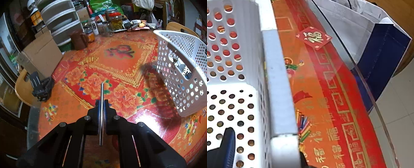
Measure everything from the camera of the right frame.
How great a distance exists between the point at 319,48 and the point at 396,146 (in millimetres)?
1068

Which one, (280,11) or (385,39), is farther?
(385,39)

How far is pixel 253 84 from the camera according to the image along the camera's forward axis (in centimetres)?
22.2

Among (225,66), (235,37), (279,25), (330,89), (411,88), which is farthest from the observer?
(411,88)

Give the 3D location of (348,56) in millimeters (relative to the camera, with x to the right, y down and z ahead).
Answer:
(67, -47, 316)

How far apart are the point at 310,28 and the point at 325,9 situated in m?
0.143

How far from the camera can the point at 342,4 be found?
584 mm

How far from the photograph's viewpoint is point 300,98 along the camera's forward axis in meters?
0.244

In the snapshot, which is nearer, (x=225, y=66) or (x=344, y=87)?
(x=225, y=66)

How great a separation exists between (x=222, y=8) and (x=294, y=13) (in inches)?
9.76

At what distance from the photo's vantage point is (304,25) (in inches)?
14.11

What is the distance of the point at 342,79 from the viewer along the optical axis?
0.280 meters

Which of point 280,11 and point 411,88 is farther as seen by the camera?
point 411,88

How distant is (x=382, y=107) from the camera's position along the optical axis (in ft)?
4.188

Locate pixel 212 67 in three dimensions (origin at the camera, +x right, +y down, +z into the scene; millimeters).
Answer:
(-117, -20, 201)

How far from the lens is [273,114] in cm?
7.7

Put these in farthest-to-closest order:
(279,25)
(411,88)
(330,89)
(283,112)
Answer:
(411,88)
(279,25)
(330,89)
(283,112)

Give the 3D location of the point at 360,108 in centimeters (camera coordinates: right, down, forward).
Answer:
(7.0, 3.3, 25.1)

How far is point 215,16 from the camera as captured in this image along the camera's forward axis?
0.518 ft

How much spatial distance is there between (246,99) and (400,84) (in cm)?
151.1

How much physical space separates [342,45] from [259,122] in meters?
0.212

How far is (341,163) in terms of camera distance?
7.75 inches

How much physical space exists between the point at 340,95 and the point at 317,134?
6.8 cm
